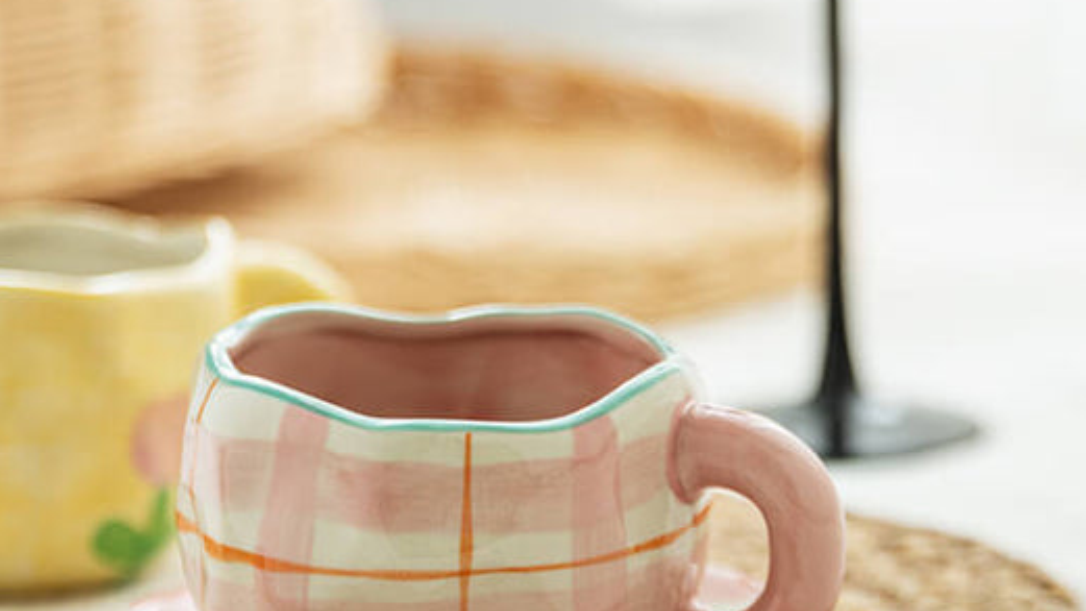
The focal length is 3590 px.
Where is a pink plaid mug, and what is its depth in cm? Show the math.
Pixel: (482, 530)
Opposite edges: (176, 505), (838, 555)
Size in the image = sqrt((838 - 176)**2 + (555 - 505)**2) = 664 px
True size ~ 11.9 cm
Depth = focal length * true size / size in the image = 3590 * 11.9 / 664 = 64.3 cm
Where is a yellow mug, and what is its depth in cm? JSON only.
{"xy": [23, 384], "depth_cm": 76.9}
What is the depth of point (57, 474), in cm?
77.2
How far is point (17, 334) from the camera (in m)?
0.767
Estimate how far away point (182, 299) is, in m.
0.783
